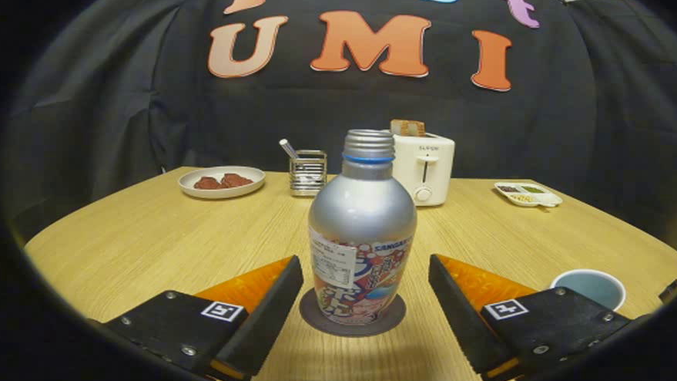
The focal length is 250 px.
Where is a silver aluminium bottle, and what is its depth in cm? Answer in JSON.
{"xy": [361, 225], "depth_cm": 13.3}
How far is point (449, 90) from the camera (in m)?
0.689
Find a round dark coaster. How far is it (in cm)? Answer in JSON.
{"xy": [354, 330], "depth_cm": 16.8}
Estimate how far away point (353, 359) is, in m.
0.138
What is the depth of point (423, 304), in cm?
20.8
